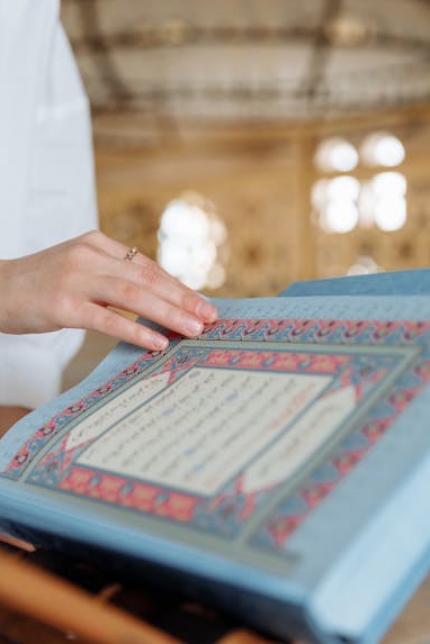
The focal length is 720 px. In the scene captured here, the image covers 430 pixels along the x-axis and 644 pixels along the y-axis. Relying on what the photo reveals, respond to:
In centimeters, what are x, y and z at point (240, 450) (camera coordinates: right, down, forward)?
(1, 7, 41)

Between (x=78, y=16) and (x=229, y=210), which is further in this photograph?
(x=229, y=210)

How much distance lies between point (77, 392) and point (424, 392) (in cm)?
30

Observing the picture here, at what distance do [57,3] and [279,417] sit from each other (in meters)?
0.85

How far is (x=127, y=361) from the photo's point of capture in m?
0.60

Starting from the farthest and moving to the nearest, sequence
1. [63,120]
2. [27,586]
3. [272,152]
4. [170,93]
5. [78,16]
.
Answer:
[272,152] → [170,93] → [78,16] → [63,120] → [27,586]

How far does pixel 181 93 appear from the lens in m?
4.90

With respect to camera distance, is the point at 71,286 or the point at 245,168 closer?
the point at 71,286

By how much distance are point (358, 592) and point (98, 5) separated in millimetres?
3930

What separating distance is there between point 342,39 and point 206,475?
4223mm

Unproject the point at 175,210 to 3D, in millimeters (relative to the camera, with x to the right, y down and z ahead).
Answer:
(-328, -914, 5905)

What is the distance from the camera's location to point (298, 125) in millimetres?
5563

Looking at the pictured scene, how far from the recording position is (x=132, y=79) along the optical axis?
15.0 feet

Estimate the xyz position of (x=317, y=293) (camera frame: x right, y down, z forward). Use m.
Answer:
(0.08, -0.02, 0.58)

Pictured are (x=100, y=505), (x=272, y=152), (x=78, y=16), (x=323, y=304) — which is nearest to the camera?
(x=100, y=505)

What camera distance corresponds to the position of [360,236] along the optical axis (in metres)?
5.32

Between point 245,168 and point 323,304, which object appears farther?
point 245,168

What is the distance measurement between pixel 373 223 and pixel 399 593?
16.7 feet

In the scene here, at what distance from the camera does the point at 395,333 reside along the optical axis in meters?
0.45

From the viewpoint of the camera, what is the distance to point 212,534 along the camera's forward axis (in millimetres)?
357

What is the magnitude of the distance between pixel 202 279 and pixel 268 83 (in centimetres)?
169

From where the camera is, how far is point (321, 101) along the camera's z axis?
16.6 feet

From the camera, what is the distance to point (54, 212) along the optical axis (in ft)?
3.46
